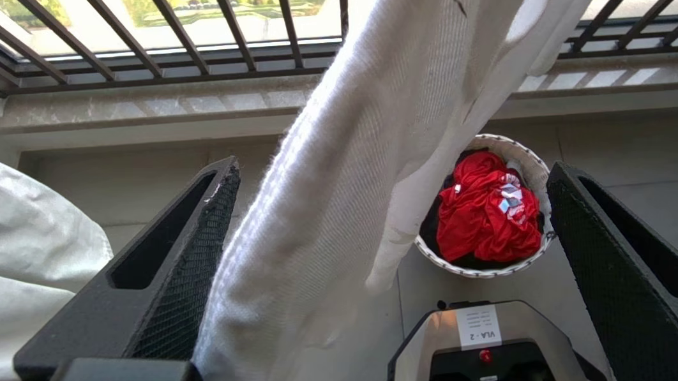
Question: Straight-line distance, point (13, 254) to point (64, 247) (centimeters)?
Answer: about 14.0 centimeters

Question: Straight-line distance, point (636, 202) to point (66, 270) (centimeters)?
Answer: about 191.3 centimeters

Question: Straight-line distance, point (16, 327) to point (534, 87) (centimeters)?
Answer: about 145.9 centimeters

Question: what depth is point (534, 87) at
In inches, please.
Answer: about 54.2 inches

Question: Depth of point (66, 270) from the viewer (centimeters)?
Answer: about 78.1 centimeters

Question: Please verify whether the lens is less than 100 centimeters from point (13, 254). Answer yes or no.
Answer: yes

